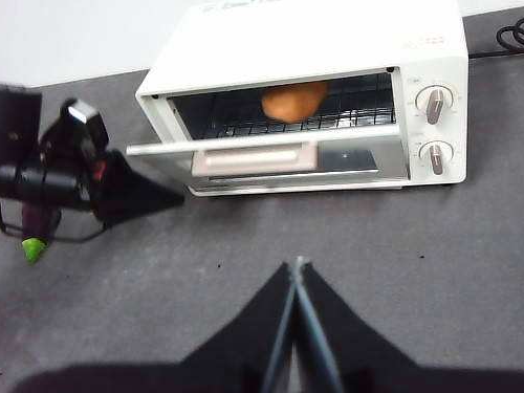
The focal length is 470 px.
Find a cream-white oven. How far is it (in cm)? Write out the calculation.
Position in the image: (312, 26)
Opposite edges: (139, 102), (468, 73)
Size in the image = √((468 - 139)² + (102 - 73)²) = 330 px
Physical size ≈ 35.3 cm
Distance = focal length × physical size / size in the image = 470 × 35.3 / 330 = 50.3 cm
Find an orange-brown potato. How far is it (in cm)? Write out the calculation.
Position in the image: (293, 101)
Opposite edges: (262, 107), (322, 100)
Size in the image = √((322 - 262)² + (107 - 100)²) = 60 px
Physical size ≈ 6.9 cm
Distance = focal length × physical size / size in the image = 470 × 6.9 / 60 = 54.0 cm
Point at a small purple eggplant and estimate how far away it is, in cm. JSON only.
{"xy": [33, 247], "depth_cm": 65.6}
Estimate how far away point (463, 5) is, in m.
0.861
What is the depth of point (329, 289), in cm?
11.1
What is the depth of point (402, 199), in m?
0.601
